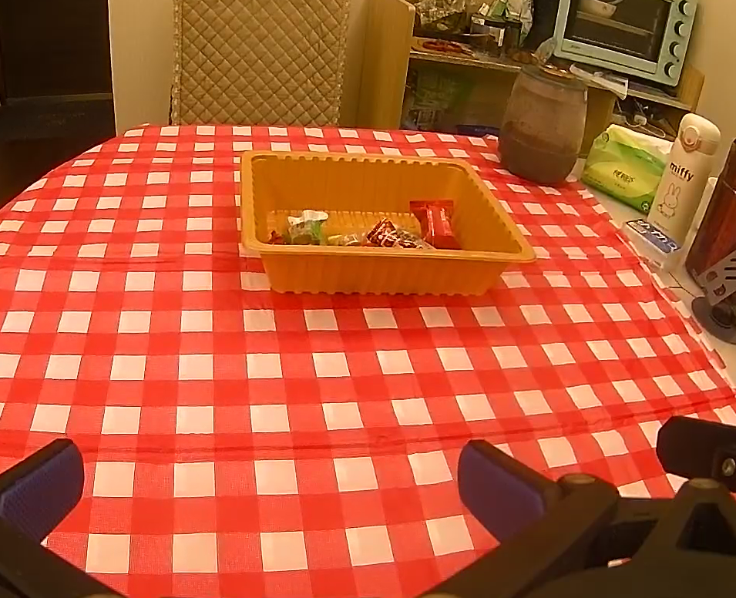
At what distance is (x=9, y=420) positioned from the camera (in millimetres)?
360

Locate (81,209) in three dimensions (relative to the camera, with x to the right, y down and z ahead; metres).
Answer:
(-0.329, -0.107, 0.602)

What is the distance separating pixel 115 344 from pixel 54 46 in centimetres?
305.6

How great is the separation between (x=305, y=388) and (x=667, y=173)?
60.7cm

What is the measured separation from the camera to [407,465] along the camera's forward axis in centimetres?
40.0

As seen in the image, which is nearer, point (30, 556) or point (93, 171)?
point (30, 556)

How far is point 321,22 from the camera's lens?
1301 millimetres

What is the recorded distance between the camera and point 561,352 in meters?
0.531

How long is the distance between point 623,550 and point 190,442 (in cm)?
34.5

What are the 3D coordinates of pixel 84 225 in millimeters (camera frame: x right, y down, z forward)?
(-310, -83, 576)

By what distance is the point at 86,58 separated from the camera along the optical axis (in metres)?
2.727

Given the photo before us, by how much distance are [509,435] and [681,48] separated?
4.846 feet

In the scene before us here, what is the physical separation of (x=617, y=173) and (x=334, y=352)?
1.992ft

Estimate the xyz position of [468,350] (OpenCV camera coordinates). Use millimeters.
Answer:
(91, 45, 513)

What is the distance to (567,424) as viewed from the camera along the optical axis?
45.4 centimetres

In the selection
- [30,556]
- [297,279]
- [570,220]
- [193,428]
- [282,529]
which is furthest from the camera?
[570,220]

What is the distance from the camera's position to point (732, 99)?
1.254m

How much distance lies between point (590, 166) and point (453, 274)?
465 millimetres

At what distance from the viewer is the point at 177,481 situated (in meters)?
0.356

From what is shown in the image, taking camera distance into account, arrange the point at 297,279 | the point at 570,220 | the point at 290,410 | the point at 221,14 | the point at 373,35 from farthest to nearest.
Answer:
the point at 373,35
the point at 221,14
the point at 570,220
the point at 297,279
the point at 290,410

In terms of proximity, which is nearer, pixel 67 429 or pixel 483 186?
pixel 67 429

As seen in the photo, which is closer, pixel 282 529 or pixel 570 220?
pixel 282 529

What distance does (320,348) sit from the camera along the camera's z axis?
484 millimetres
